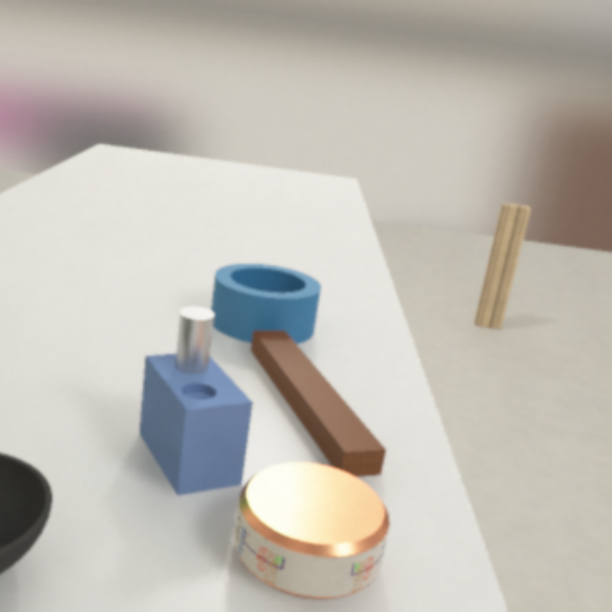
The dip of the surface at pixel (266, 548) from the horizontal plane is 89 deg.
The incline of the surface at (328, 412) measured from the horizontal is 1 deg.
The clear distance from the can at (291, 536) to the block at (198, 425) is 1.2 in.
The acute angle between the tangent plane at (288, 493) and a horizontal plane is 0 deg.
